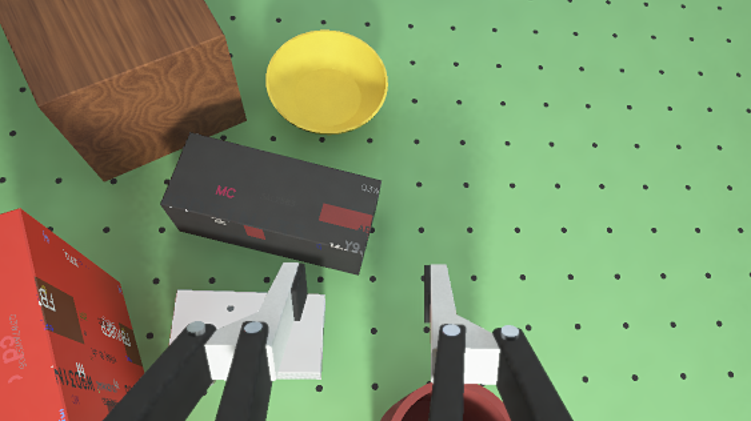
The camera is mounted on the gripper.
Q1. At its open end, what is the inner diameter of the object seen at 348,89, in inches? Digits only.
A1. 3.3

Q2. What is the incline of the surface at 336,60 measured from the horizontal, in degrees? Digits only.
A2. 43

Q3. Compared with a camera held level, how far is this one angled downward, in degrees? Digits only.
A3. 69

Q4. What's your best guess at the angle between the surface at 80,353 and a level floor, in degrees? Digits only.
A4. 90

